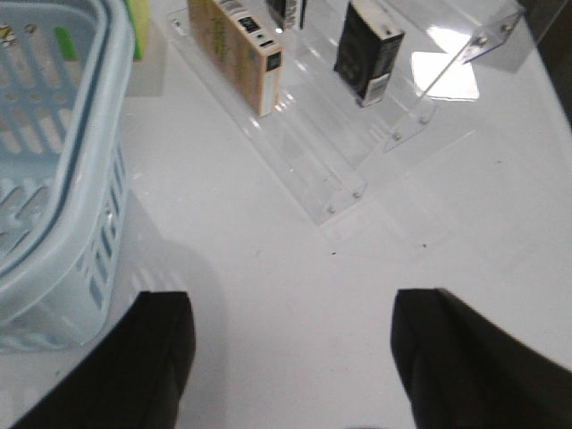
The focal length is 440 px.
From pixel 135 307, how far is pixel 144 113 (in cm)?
40.5

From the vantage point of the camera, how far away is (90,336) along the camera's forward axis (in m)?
0.33

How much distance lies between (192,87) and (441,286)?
335 millimetres

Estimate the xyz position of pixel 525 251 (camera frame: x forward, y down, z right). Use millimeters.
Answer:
(421, 45, 230)

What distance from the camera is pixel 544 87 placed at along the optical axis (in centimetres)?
54.7

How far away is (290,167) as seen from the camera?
1.481 feet

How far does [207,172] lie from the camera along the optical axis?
0.44 meters

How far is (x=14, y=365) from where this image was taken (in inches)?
13.27

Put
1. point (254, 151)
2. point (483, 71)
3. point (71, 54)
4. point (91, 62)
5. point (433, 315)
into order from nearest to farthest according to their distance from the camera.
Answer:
point (433, 315)
point (91, 62)
point (71, 54)
point (254, 151)
point (483, 71)

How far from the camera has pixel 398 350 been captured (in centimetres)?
10.9

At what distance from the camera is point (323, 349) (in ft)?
1.18

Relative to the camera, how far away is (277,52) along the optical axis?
0.41 m

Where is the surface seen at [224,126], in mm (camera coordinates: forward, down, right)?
(473, -83, -63)

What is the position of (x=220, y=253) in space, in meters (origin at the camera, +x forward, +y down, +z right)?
(0.396, 0.044, -0.057)

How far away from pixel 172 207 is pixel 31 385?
0.18m

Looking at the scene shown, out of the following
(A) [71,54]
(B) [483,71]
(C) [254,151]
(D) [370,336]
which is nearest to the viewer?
(A) [71,54]

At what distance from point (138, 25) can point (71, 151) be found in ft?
1.08

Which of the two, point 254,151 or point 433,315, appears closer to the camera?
point 433,315

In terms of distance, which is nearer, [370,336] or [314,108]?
[370,336]

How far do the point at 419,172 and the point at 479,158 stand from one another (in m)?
0.07

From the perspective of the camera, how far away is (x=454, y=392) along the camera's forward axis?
7.9cm

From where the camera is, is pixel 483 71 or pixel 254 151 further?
pixel 483 71

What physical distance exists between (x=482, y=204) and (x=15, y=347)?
0.42 m
